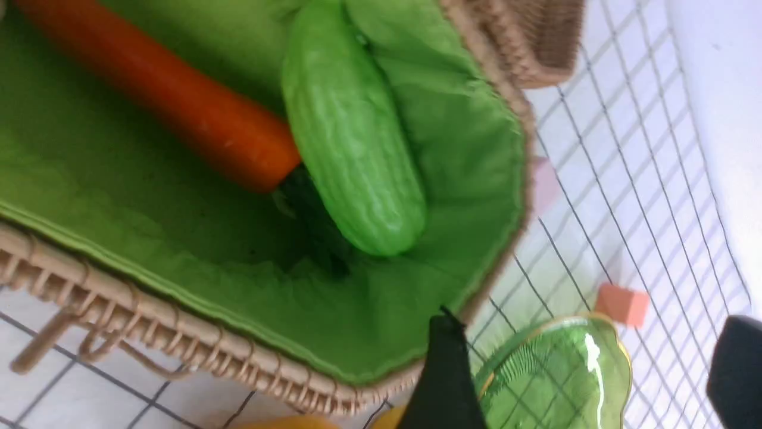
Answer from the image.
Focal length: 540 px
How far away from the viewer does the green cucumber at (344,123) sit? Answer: 233 mm.
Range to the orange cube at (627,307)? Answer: 518 mm.
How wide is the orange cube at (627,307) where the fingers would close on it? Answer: 33 mm.
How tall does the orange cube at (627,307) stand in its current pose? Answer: 31 mm.
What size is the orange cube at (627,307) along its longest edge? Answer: 50 mm.
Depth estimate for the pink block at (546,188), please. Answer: 447 mm.
